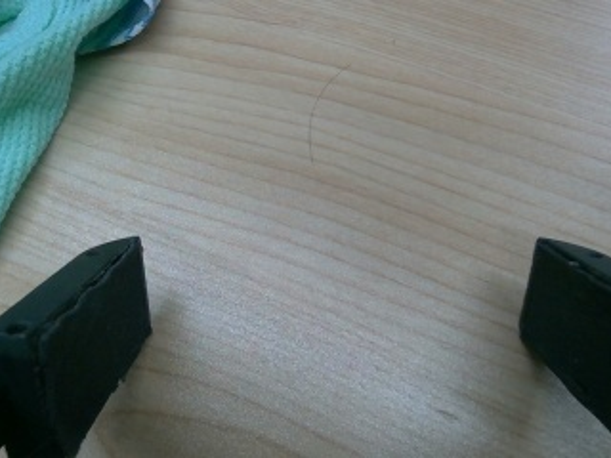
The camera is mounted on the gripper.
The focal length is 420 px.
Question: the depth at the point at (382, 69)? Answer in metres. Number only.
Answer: 0.136

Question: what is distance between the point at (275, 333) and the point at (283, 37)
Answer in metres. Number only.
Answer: 0.102

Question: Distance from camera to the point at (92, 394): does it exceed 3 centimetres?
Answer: Yes.

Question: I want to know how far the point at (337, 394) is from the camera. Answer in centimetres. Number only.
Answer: 9.0

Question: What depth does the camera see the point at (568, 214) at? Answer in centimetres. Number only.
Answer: 11.1

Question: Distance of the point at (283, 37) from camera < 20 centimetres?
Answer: Yes.

